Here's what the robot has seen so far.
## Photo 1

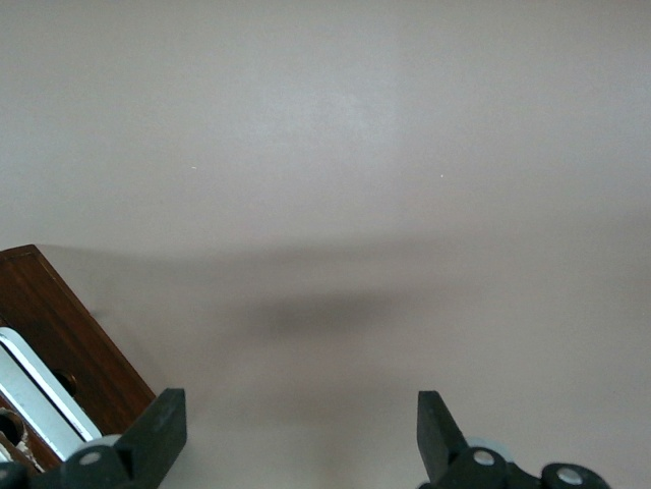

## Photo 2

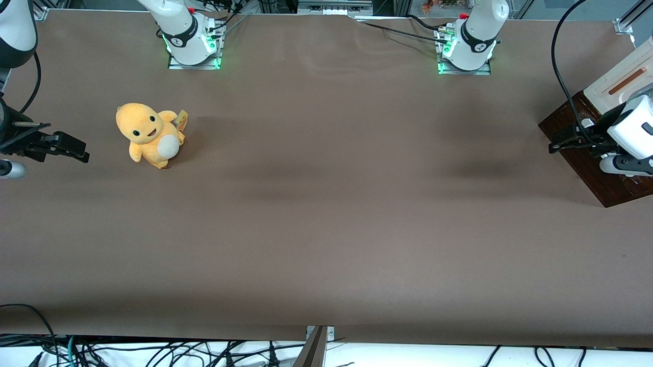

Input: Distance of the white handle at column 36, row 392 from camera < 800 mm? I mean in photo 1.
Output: yes
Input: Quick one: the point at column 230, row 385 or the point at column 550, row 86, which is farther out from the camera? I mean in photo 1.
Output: the point at column 230, row 385
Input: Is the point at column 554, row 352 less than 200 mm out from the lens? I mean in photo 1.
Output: no
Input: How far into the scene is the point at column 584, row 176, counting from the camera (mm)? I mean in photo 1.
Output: 542 mm
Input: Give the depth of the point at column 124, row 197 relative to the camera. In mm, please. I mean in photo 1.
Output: 536 mm
